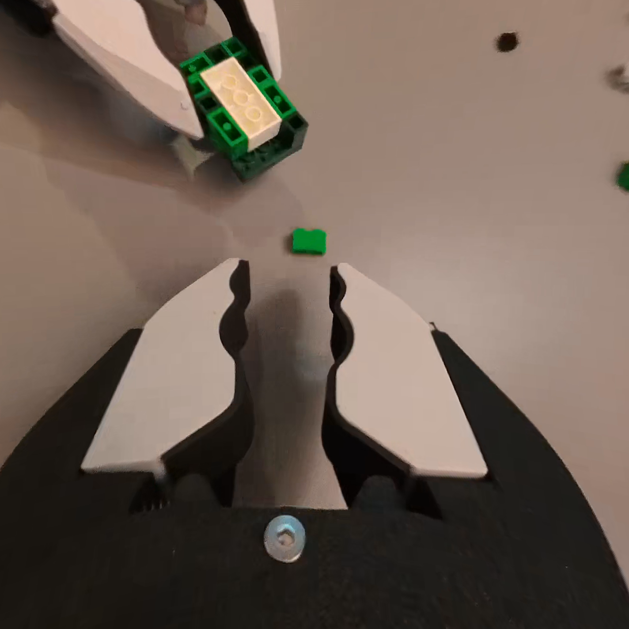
Input: how far away is the spot at pixel (x=538, y=493) from the camera in this shot
Answer in cm.
Output: 6.4 centimetres.
Input: how far away is the small green brick seen at (x=308, y=240) from the camera in this shot
Answer in cm.
Output: 16.8 centimetres.
Input: how far away is the spot at pixel (x=464, y=214) from the camera in this shot
Answer in cm.
Output: 19.0 centimetres.
Input: how far away is the spot at pixel (x=12, y=309) from the camera in this shot
Answer in cm.
Output: 15.1 centimetres.
Input: how far away is the spot at pixel (x=480, y=105) from the camera in this shot
Answer in cm.
Output: 19.8 centimetres.
Input: how far away is the spot at pixel (x=378, y=240) from the camera in this shot
Answer in cm.
Output: 18.2 centimetres.
Input: how far is the spot at pixel (x=464, y=214) from the small green brick seen at (x=308, y=240) in real life
Answer in cm.
Output: 8.6 centimetres.
